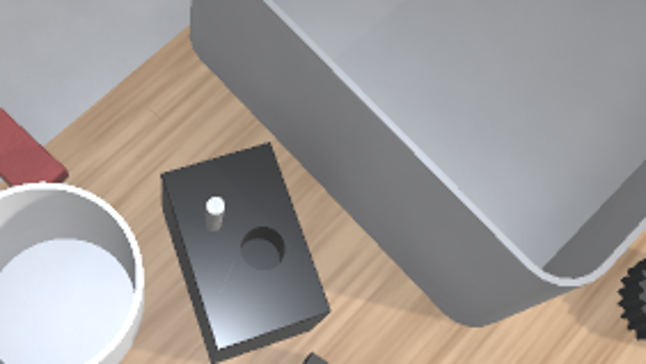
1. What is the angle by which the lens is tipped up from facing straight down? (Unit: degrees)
19
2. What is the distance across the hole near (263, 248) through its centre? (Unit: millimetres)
20
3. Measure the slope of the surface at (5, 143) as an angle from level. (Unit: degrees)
0
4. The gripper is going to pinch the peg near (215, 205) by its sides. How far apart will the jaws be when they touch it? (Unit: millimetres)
8
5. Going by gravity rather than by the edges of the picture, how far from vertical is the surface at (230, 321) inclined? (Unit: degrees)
90
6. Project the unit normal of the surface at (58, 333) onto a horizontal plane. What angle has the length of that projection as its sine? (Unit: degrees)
0
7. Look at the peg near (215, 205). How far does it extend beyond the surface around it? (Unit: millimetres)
30
